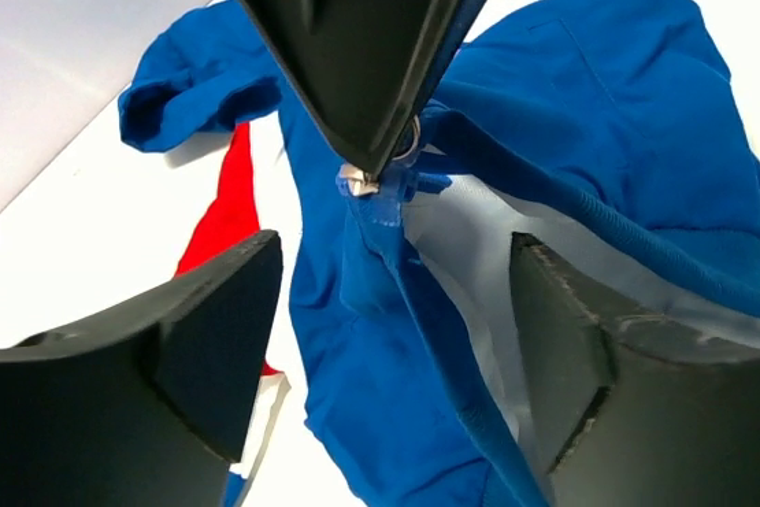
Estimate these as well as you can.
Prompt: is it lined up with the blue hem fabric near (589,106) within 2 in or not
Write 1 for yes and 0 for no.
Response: 0

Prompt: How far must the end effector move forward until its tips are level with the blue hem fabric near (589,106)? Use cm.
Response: 12.4 cm

